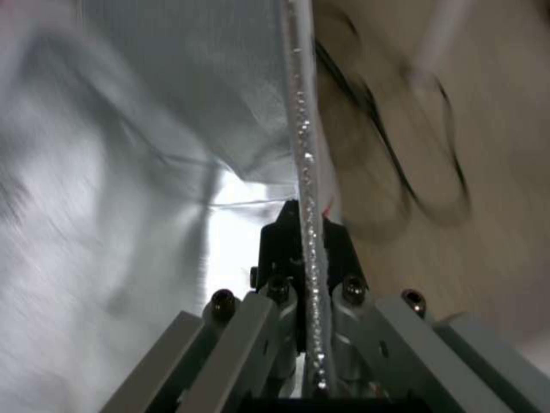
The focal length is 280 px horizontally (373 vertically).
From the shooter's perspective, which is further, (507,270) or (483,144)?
(483,144)

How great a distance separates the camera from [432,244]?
0.43 metres

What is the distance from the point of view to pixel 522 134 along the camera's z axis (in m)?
0.52

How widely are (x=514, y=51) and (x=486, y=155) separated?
10.86 inches

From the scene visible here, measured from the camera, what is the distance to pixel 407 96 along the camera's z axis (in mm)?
530

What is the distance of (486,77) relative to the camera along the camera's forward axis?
576 mm

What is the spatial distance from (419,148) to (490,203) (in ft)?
0.43

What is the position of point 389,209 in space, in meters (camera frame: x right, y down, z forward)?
(0.175, 0.001, 0.441)

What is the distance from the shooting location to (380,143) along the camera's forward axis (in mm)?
482

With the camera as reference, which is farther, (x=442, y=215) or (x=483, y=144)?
(x=483, y=144)

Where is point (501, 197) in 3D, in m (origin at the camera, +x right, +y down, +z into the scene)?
(0.371, -0.015, 0.464)

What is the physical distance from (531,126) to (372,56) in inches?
12.39

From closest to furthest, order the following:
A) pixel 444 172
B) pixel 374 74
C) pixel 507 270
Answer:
pixel 507 270
pixel 444 172
pixel 374 74

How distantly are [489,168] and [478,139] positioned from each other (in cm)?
4.8

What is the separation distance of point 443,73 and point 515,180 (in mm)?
206

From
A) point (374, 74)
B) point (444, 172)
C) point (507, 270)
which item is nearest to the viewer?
point (507, 270)

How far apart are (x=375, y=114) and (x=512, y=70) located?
1.146ft

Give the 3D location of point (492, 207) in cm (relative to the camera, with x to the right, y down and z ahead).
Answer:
(35.2, -0.2, 45.8)

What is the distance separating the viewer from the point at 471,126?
1.700 ft

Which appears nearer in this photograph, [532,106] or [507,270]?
[507,270]

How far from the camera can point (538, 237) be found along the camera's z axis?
44.5cm

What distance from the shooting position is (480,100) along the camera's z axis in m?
0.55

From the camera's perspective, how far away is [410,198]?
1.476 ft
